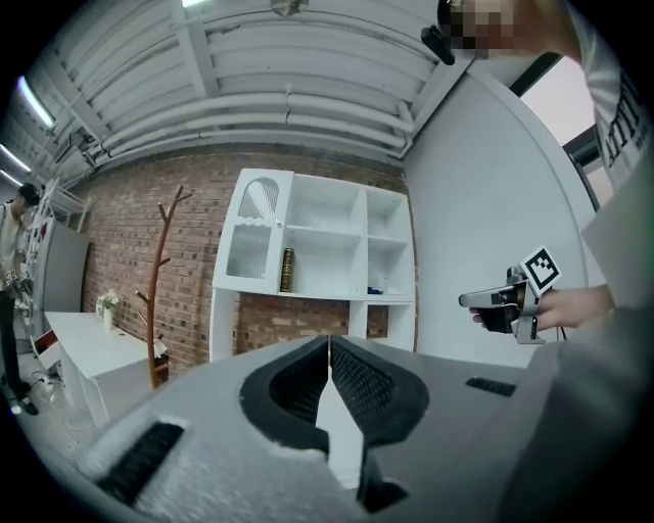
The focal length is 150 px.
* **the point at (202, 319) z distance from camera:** 818 mm
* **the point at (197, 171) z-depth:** 1001 mm
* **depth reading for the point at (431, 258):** 1026 mm
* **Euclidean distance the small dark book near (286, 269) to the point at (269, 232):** 200 mm
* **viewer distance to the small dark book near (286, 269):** 757 mm
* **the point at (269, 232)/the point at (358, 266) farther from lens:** The point at (358, 266)
